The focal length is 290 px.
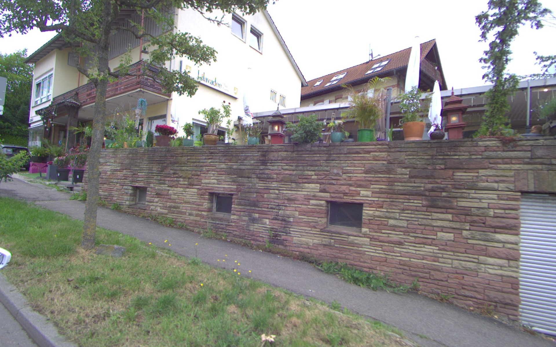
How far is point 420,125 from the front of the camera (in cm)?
506

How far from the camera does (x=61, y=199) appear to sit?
366 inches

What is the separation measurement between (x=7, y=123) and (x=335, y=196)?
37256mm

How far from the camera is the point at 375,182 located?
523 cm

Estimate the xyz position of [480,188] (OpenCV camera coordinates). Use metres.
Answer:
(3.15, 0.11, 4.47)

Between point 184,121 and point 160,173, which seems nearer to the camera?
point 160,173

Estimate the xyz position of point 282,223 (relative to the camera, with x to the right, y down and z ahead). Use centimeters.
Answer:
(7, 85, 604)

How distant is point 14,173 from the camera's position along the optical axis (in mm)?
6754

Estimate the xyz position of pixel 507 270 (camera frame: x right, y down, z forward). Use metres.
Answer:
(3.38, 1.27, 4.23)

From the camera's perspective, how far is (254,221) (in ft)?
20.7

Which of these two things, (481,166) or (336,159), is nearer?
(481,166)

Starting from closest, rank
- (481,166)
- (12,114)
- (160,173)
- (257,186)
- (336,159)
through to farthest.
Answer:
(481,166), (336,159), (257,186), (160,173), (12,114)

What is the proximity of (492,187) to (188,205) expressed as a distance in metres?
6.37

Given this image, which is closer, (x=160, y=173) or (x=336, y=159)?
(x=336, y=159)

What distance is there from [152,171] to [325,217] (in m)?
5.24

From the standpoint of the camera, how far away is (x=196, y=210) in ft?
23.6

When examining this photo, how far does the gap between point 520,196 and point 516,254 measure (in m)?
0.82

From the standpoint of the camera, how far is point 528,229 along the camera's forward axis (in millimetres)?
4343

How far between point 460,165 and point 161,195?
6.96 metres

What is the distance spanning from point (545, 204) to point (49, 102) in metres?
23.1

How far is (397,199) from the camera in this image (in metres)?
5.03

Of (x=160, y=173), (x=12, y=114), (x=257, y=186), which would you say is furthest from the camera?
(x=12, y=114)

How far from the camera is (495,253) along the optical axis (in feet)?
14.1
